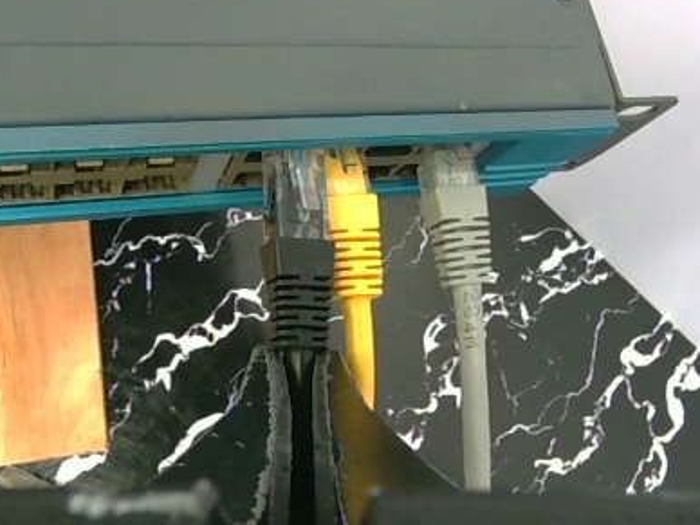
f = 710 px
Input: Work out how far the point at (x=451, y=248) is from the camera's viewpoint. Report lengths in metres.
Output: Around 0.160 m.
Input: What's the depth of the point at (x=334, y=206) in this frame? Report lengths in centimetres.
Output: It's roughly 14.8 cm from the lens.
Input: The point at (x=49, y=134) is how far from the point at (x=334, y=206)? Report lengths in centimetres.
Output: Roughly 5.7 cm in a straight line.
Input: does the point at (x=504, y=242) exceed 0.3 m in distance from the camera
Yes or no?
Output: yes
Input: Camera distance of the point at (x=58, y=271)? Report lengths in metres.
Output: It's roughly 0.399 m from the lens.
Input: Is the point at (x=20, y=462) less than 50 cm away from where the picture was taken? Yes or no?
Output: yes
